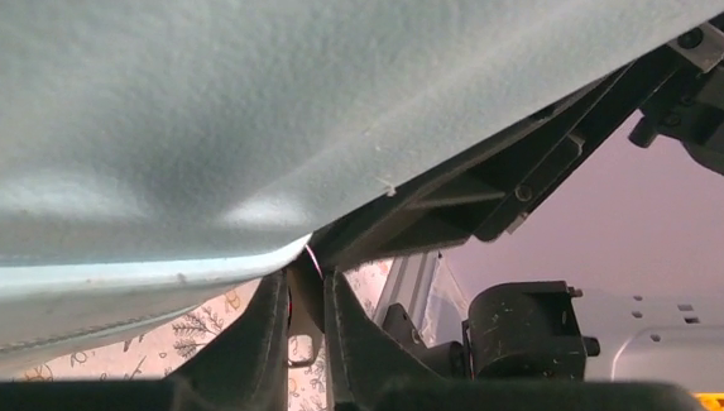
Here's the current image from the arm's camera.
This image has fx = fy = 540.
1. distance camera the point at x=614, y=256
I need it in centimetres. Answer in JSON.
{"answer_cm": 67.1}
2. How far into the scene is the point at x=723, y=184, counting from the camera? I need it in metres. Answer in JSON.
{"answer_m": 0.609}
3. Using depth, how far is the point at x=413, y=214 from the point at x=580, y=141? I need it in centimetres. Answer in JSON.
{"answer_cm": 5.8}
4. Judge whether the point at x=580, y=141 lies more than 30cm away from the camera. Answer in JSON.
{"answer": false}
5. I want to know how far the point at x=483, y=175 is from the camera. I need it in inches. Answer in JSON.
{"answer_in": 7.2}
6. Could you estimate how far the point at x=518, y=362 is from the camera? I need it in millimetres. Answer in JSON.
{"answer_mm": 349}
